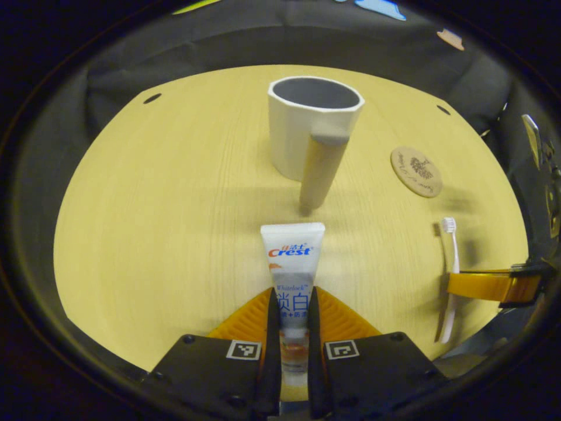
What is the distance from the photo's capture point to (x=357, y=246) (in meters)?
0.183

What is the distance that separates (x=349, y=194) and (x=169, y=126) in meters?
0.334

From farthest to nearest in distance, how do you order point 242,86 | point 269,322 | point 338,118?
point 242,86
point 338,118
point 269,322

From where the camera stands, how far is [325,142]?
3.97 inches

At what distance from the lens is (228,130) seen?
252 millimetres

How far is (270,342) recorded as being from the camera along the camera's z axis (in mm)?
68

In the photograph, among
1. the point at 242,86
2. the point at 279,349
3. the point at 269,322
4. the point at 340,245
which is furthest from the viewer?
the point at 242,86

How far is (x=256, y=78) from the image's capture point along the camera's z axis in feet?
1.111

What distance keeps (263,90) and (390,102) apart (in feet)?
0.967

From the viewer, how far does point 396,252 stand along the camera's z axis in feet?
0.587

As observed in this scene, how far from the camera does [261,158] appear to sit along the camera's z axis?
0.750 feet

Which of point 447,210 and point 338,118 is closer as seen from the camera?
point 338,118

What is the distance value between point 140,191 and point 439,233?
42.7cm

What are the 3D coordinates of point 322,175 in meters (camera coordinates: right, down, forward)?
(0.030, -0.029, 0.131)

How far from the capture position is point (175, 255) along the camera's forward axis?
0.179 m

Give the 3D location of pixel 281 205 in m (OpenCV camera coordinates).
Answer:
(0.001, -0.006, 0.203)

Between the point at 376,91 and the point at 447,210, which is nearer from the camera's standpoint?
the point at 447,210

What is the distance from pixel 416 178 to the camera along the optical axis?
0.723 feet

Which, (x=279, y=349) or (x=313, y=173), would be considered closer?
(x=279, y=349)

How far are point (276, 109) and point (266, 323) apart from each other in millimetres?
179

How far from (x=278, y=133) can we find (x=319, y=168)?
0.241 ft

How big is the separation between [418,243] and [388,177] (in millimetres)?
109

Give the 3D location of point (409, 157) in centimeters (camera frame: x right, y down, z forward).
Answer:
(20.5, -10.0, 23.9)
